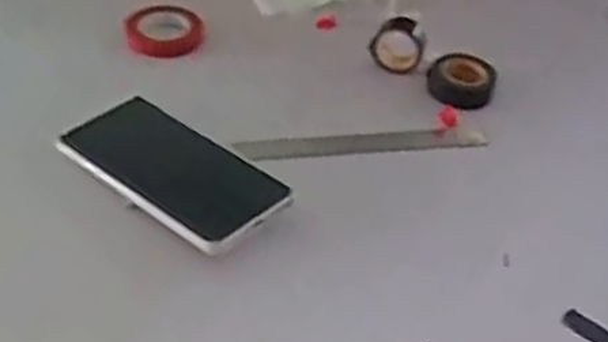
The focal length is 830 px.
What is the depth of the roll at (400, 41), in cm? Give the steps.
Endpoints: (398, 15), (398, 75)
True size: about 4.9 cm
Size in pixels = 75 - 15 = 60 px
Depth = focal length * true size / size in pixels = 830 * 4.9 / 60 = 67.8 cm
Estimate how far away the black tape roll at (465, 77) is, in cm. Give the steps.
Endpoints: (425, 81), (496, 81)
True size: about 5.8 cm
Size in pixels = 496 - 425 = 71 px
Depth = focal length * true size / size in pixels = 830 * 5.8 / 71 = 67.8 cm
